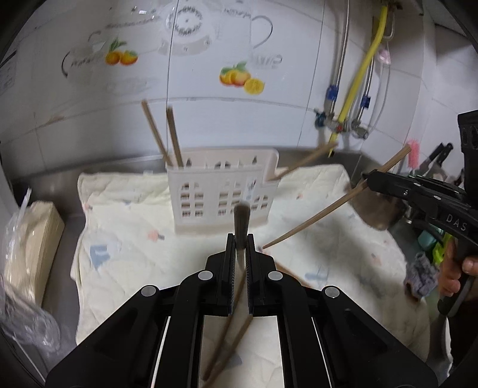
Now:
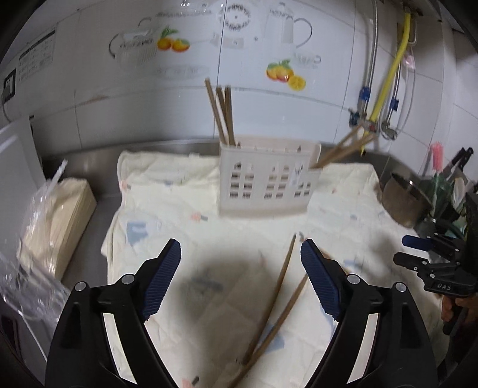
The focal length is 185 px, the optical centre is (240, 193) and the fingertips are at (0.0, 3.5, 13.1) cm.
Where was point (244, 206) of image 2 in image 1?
[199, 223]
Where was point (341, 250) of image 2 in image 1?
[303, 263]
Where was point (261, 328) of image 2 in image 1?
[218, 346]
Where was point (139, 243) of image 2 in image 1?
[102, 266]
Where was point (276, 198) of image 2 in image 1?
[231, 213]
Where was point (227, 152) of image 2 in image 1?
[173, 173]
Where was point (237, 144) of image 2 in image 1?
[185, 163]
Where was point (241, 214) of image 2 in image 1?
[197, 230]
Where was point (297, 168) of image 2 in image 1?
[250, 183]
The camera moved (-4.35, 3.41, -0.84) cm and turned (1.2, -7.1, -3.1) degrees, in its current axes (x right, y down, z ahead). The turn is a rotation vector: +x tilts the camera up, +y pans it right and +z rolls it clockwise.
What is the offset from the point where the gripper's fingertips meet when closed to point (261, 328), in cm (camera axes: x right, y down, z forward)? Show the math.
Same point in image 1: (218, 346)
Lens distortion: too large to triangulate
Depth by eye ≈ 18.4 cm
Right of the camera ≈ 2.6 cm
Down from the camera ≈ 17.0 cm
From the fingertips = (right, down, depth) - fingertips = (2.6, 17.0, 18.4) - (0.0, 3.5, 13.1) = (2.6, 13.5, 5.3) cm
Is that point where the fingertips would close? no
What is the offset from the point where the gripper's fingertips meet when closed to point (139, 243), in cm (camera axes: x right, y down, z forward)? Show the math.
Same point in image 1: (102, 266)
Lens distortion: too large to triangulate
Depth by eye ≈ 26.2 cm
Right of the camera ≈ -16.6 cm
Down from the camera ≈ 8.2 cm
From the fingertips = (right, down, depth) - fingertips = (-16.6, 8.2, 26.2) - (0.0, 3.5, 13.1) = (-16.6, 4.7, 13.1) cm
Is that point where the fingertips would close? no
